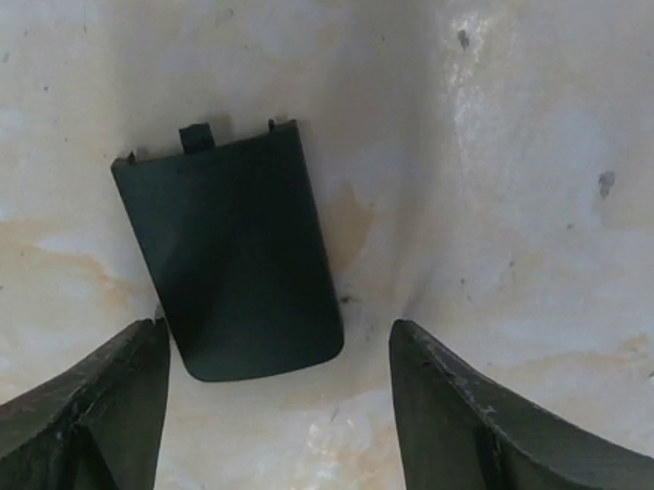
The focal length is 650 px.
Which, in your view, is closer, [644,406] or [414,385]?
[414,385]

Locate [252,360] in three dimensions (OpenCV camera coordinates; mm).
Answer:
(-18, 27, 152)

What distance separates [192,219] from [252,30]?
0.130 feet

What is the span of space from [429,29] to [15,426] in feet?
0.32

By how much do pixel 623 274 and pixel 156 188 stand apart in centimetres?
10.4

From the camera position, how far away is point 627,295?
152 millimetres

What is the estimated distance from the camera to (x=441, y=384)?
103 millimetres

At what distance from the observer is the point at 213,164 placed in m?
0.13

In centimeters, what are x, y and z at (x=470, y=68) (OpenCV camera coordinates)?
(2.7, -3.4, 12.6)

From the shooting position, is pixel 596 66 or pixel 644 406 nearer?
pixel 596 66

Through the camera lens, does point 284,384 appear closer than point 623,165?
No

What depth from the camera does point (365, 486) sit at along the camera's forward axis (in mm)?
177

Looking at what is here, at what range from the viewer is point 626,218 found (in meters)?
0.14

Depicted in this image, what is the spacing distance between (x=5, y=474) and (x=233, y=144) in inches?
3.04

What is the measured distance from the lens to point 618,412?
0.17m

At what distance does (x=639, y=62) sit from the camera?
0.13 meters

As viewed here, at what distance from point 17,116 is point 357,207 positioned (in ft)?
0.24

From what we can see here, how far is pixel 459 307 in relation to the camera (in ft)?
0.50

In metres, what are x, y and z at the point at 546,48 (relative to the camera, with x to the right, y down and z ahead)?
(0.042, -0.037, 0.125)

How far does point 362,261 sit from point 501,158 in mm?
37

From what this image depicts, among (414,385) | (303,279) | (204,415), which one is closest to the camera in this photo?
(414,385)

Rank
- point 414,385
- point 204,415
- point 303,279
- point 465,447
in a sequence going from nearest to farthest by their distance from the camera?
1. point 465,447
2. point 414,385
3. point 303,279
4. point 204,415

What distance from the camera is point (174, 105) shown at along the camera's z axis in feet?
0.42
